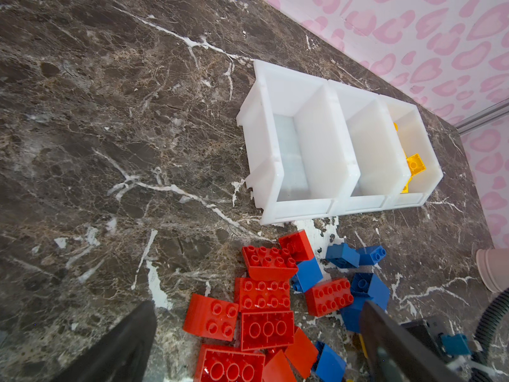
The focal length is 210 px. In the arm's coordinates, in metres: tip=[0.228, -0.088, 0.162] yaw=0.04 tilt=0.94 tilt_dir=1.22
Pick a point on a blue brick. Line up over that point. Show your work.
Blue brick: at (370, 253)
Going straight down, the gripper lands at: (189, 294)
Offset right in the image ~ 0.240 m
Offset up in the image ~ 0.044 m
Image right, in the arm's axes = (cos(yaw), sin(yaw)) = (cos(0.04), sin(0.04)) = (0.999, 0.040)
Image up, in the arm's axes = (-sin(yaw), cos(yaw)) = (-0.040, 0.999)
Move = offset right * image right + offset up * image up = 0.240 * (0.999, 0.040) + 0.044 * (-0.040, 0.999) = (0.238, 0.054) m
Goal = tip + move = (0.228, -0.088) + (0.238, 0.054) = (0.466, -0.034) m
Distance to move = sqrt(0.238**2 + 0.054**2) = 0.244 m
Already lined up (within 0.02 m)? 0.244 >= 0.02, so no
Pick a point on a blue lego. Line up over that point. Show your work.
Blue lego: at (309, 275)
Going straight down, the gripper lands at: (189, 294)
Offset right in the image ~ 0.146 m
Offset up in the image ~ 0.018 m
Image right, in the arm's axes = (cos(yaw), sin(yaw)) = (cos(0.04), sin(0.04)) = (0.999, 0.040)
Image up, in the arm's axes = (-sin(yaw), cos(yaw)) = (-0.040, 0.999)
Move = offset right * image right + offset up * image up = 0.146 * (0.999, 0.040) + 0.018 * (-0.040, 0.999) = (0.145, 0.024) m
Goal = tip + move = (0.228, -0.088) + (0.145, 0.024) = (0.373, -0.064) m
Distance to move = sqrt(0.145**2 + 0.024**2) = 0.147 m
Already lined up (within 0.02 m)? 0.147 >= 0.02, so no
